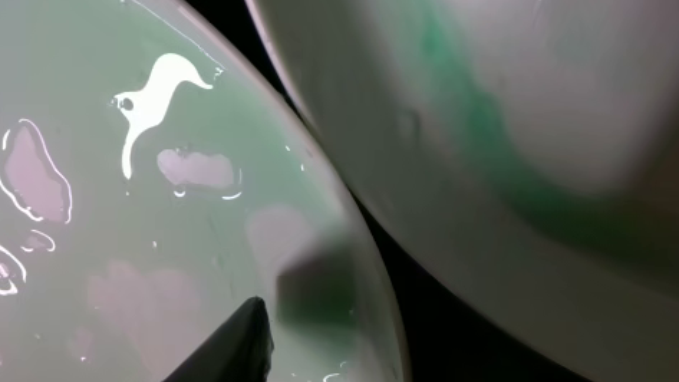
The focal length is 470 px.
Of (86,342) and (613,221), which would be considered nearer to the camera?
(613,221)

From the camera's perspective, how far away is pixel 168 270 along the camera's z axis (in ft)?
0.343

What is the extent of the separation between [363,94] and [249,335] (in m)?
0.045

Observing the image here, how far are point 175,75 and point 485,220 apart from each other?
2.44 inches

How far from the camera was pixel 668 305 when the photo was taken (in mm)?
88

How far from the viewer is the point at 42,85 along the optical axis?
0.093 metres

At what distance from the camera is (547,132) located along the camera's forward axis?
79 millimetres

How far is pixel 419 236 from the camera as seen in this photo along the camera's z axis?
0.263ft

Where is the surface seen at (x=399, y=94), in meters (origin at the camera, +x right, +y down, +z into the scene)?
(0.010, -0.016, 0.078)

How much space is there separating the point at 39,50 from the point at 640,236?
0.120 m

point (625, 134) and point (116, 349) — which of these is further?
point (116, 349)

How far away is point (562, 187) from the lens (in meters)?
0.083

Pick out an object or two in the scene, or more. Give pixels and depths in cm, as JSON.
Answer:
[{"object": "white plate", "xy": [536, 52], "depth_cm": 7.3}]

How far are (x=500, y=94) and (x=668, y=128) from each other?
0.030 metres

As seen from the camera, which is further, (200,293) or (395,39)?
(200,293)

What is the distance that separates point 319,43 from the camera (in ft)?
0.243

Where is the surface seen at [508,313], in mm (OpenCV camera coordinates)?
(29, 21, 81)

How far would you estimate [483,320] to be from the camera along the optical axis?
8.2cm
